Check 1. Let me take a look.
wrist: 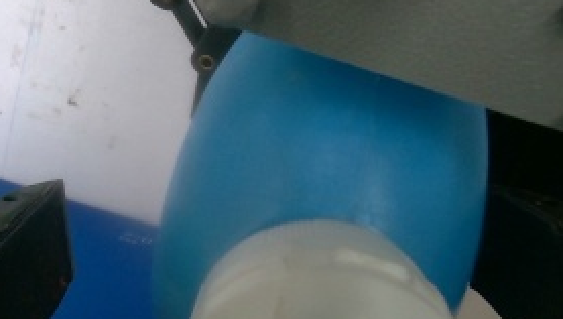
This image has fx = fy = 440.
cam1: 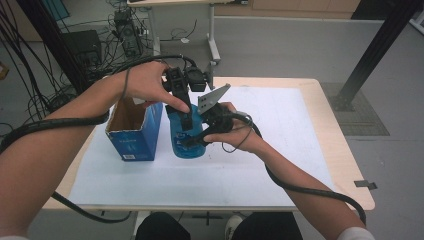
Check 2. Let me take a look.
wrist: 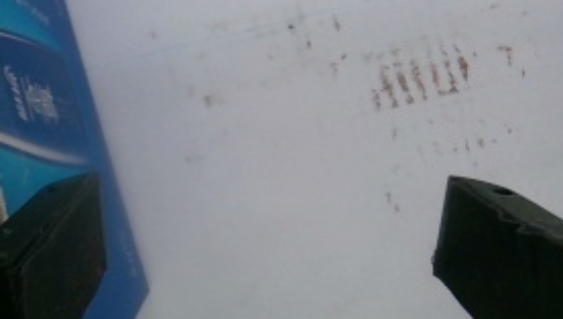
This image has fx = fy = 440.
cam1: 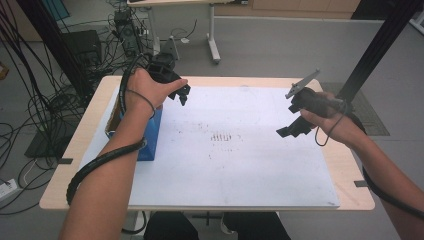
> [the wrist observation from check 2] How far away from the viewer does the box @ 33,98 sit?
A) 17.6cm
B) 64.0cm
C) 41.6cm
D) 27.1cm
A) 17.6cm
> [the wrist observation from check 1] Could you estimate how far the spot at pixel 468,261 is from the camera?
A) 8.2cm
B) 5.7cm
A) 8.2cm
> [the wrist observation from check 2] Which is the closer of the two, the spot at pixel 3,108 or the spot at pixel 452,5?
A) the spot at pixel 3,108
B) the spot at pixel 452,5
A) the spot at pixel 3,108
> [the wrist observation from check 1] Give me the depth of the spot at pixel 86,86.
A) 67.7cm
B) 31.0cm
B) 31.0cm
